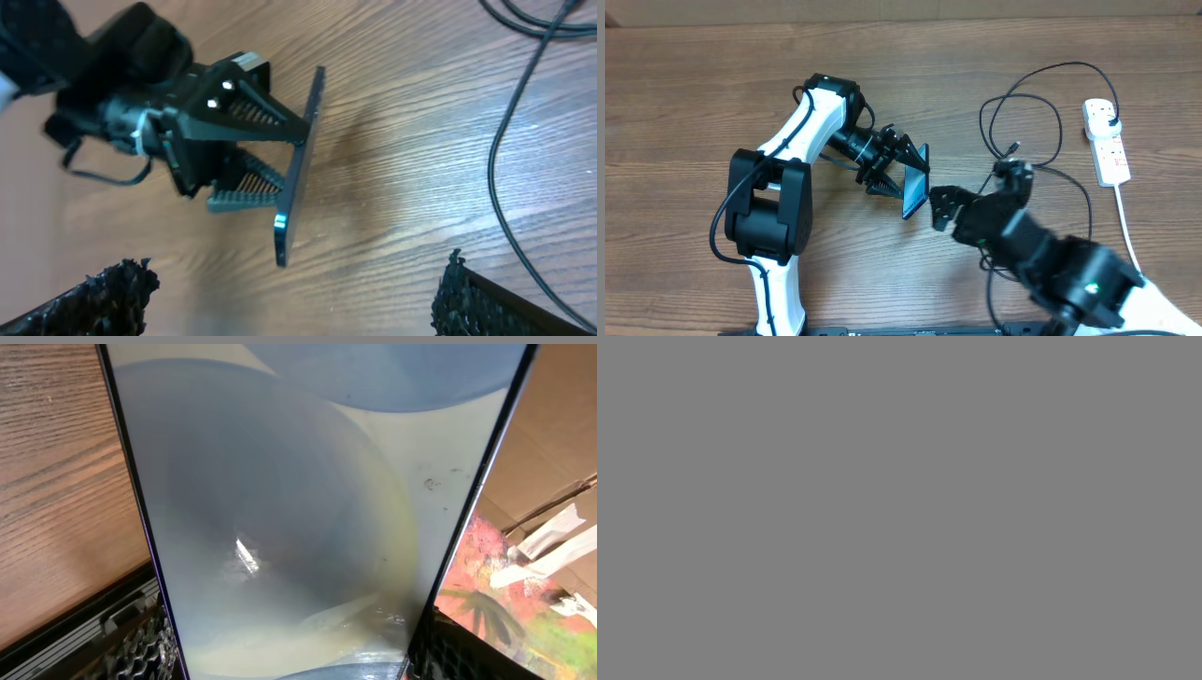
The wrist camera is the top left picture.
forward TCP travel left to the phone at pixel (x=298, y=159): 11.3 centimeters
